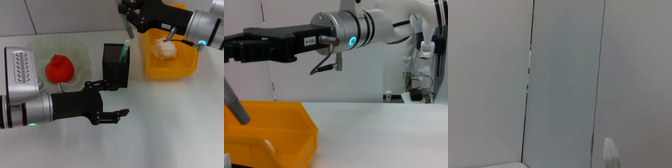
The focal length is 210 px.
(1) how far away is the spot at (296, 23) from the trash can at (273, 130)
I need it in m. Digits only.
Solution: 0.399
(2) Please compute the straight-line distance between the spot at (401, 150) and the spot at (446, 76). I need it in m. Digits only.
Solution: 1.644
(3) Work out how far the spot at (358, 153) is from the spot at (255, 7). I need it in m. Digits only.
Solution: 0.545
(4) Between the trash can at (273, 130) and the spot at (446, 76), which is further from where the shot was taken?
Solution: spot at (446, 76)
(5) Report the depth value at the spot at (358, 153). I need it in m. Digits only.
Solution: 0.455
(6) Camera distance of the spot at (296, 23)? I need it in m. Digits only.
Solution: 0.715
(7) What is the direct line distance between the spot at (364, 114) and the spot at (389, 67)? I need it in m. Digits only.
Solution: 1.942
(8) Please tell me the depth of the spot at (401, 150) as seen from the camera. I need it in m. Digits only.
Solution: 0.455
